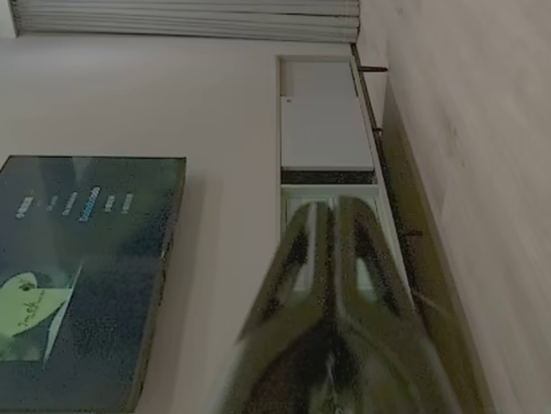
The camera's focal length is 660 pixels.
How long would a straight line from point (102, 164) to point (28, 55) be?
[A] 7.0m
[B] 2.4m
[C] 4.1m
[D] 1.4m
[D]
Verify: point (284, 180) has smaller depth from the camera than point (28, 55).
[A] Yes
[B] No
[A]
Point (102, 164) is how far from the camera?
[A] 2.7m
[B] 4.7m
[A]
Work out how far point (318, 119) is from the camera's viewpoint.
[A] 1.4m
[B] 2.5m
[C] 0.8m
[D] 0.5m
[B]
Compute the depth of point (352, 28) in camera coordinates.
[A] 1.8m
[B] 3.8m
[B]
